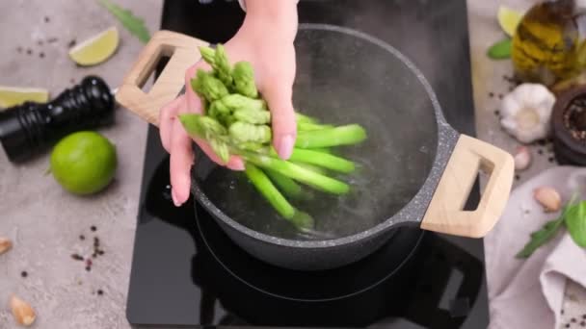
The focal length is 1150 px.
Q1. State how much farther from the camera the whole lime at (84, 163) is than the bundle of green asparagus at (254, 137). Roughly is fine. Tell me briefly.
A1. Depth-wise, the whole lime at (84, 163) exceeds the bundle of green asparagus at (254, 137) by 211 millimeters.

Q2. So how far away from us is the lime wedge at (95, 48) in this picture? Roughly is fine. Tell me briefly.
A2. The distance from the camera to the lime wedge at (95, 48) is 1209 millimeters.

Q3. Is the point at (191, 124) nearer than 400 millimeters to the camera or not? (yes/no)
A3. No.

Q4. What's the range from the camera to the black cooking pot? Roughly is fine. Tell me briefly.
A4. The estimated depth of the black cooking pot from the camera is 1028 millimeters.

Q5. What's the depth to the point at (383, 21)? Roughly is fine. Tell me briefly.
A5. The distance between the lens and the point at (383, 21) is 1147 millimeters.

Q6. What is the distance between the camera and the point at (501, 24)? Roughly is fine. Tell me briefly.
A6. The point at (501, 24) lies at roughly 1207 millimeters from the camera.

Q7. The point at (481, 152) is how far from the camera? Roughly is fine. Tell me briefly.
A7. The point at (481, 152) is at a depth of 936 millimeters.

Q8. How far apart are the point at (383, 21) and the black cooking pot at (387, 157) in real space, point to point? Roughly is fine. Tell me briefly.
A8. The distance from the point at (383, 21) to the black cooking pot at (387, 157) is 181 millimeters.

